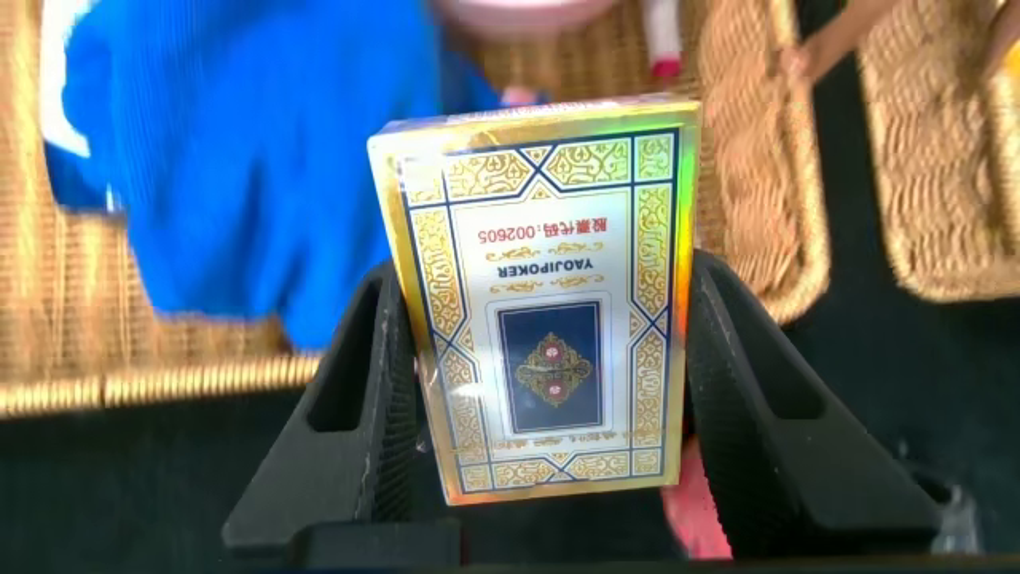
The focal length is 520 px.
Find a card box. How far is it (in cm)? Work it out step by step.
Location: (542, 303)
Edges: (410, 314), (688, 288)
Size in the image = sqrt((688 - 410)^2 + (314 - 288)^2) = 279 px
Physical size ≈ 5.5 cm
Depth = focal length * physical size / size in the image = 520 * 5.5 / 279 = 10.3 cm
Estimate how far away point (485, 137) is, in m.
0.087
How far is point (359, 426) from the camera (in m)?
0.075
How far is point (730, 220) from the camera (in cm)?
24.3
